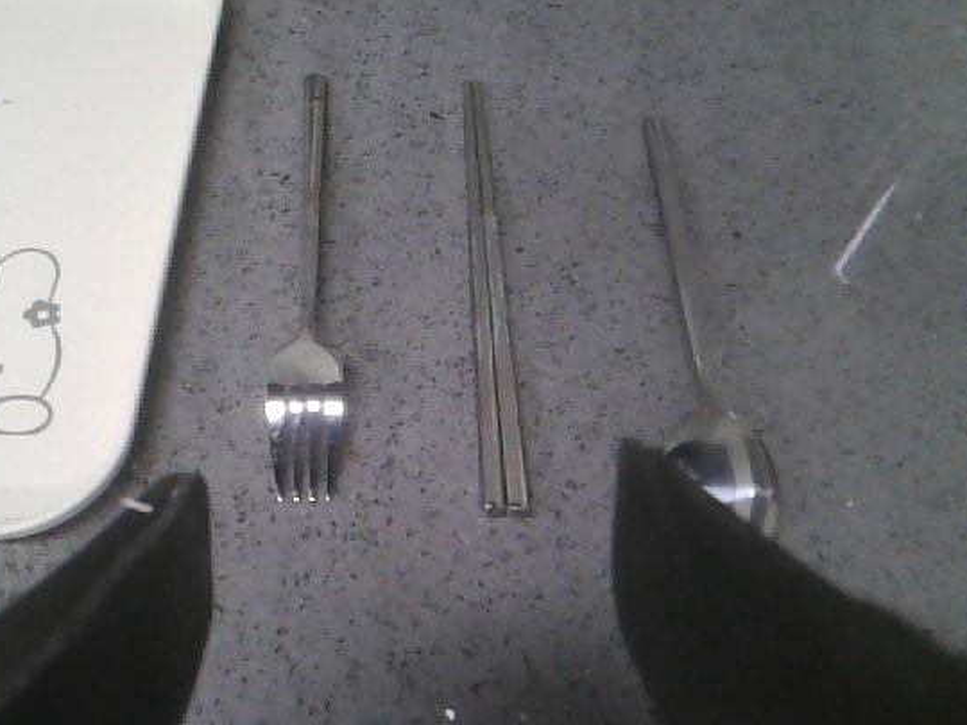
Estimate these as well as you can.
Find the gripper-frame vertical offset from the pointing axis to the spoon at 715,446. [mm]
down 74 mm
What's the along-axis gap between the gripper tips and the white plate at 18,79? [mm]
268 mm
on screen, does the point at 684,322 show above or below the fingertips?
above
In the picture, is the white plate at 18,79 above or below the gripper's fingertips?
above
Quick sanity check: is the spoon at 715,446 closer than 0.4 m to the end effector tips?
yep
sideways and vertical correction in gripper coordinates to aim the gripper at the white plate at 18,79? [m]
left 0.160 m; up 0.025 m
